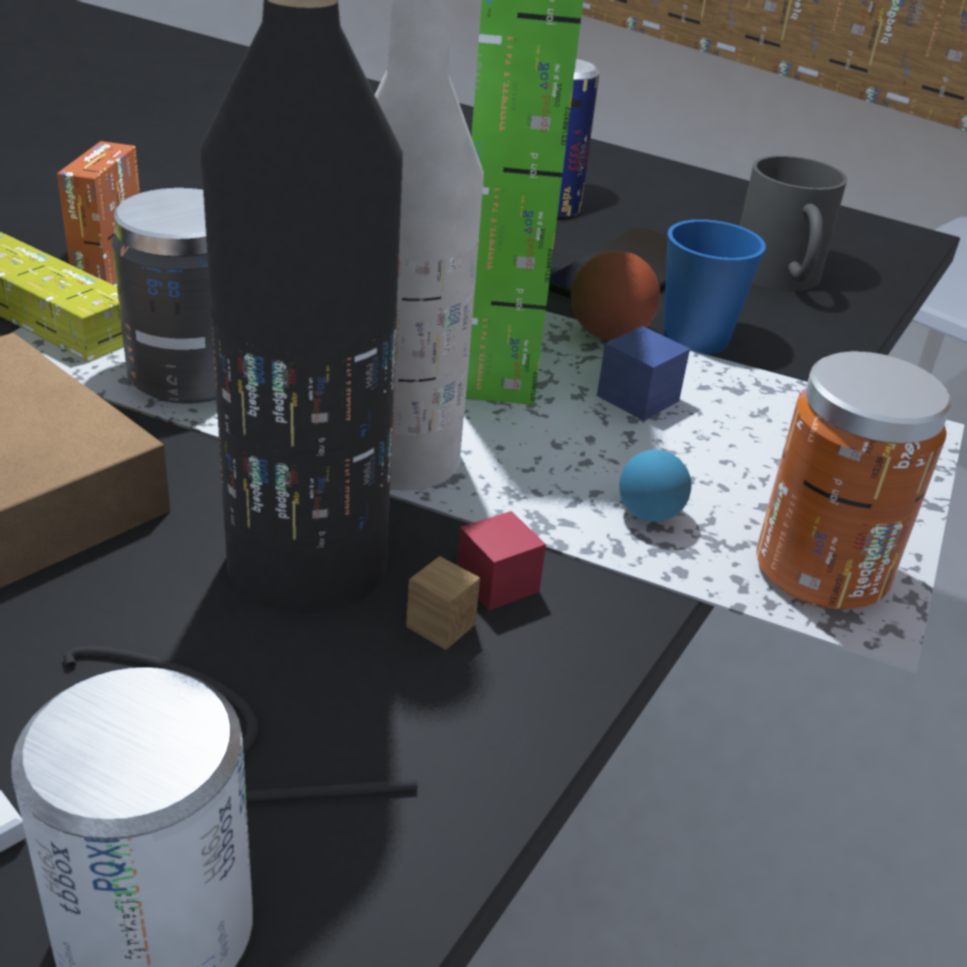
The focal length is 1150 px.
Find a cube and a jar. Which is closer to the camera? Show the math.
Cube: at (642, 372), depth: about 76.8 cm
Jar: at (852, 479), depth: about 58.2 cm
Comparison: 58.2 < 76.8
Closer: jar
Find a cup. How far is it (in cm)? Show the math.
Position in the image: (708, 281)
Edge pixels: (667, 269), (744, 299)
Span in the image = sqrt((744 - 667)^2 + (299 - 269)^2) = 83 px
Physical span: about 6.1 cm
Distance = focal length * physical span / span in the image = 1150 * 6.1 / 83 = 84.5 cm
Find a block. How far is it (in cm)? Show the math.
Position in the image: (502, 558)
Edge pixels: (488, 518), (518, 599)
Span in the image = sqrt((518 - 488)^2 + (599 - 518)^2) = 86 px
Physical span: about 4.7 cm
Distance = focal length * physical span / span in the image = 1150 * 4.7 / 86 = 62.8 cm
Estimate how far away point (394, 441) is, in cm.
67.5
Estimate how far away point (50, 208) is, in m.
0.999
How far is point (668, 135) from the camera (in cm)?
364.5
